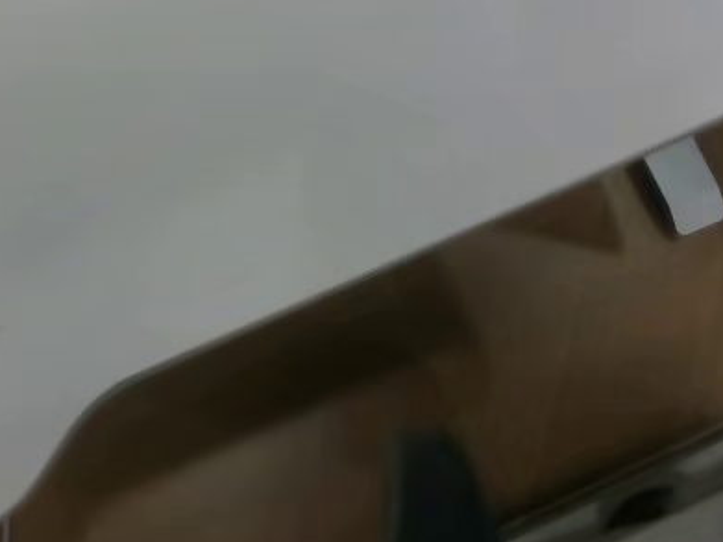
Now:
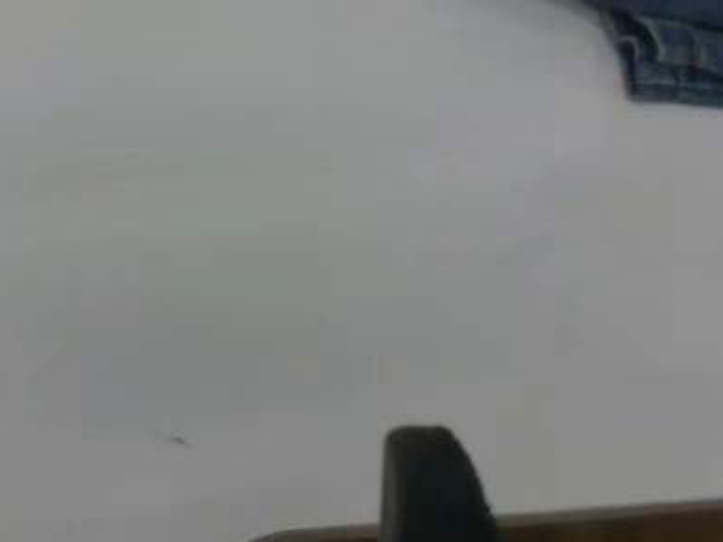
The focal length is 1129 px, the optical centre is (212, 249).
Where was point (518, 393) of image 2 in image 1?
[273, 181]
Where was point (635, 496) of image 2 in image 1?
[406, 250]
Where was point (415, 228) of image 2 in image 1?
[123, 31]
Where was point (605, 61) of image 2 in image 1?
out of view
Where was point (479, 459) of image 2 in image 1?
[252, 263]
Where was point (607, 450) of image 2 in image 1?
[370, 213]
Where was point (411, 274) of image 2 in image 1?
[133, 86]
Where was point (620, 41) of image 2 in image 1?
out of view
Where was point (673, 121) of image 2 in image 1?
out of view
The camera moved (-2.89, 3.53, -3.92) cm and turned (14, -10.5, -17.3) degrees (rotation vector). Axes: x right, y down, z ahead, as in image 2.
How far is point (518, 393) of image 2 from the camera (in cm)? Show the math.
Same point in image 1: (273, 181)
Lens distortion: small
With the camera's turn undone = (273, 181) rotated by (-14, 10.5, 17.3) degrees = (461, 513)
Disparity in y = 513 - 393 = 120 px
Pixels from centre = 513 - 249 = 264 px
Depth = (focal length * move down - pixels from centre * move ahead) / disparity = (1129 * 3.53 - 264 * (-3.92)) / 120 = (3985.37 - (-1034.88)) / 120 = 5020.25 / 120 = 41.8 cm
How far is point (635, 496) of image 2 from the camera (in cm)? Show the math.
Same point in image 1: (406, 250)
Lens distortion: small
With the camera's turn undone = (406, 250) rotated by (-14, 10.5, 17.3) degrees = (584, 632)
Disparity in y = 632 - 496 = 136 px
Pixels from centre = 632 - 249 = 383 px
Depth = (focal length * move down - pixels from centre * move ahead) / disparity = (1129 * 3.53 - 383 * (-3.92)) / 136 = (3985.37 - (-1501.36)) / 136 = 5486.73 / 136 = 40.3 cm
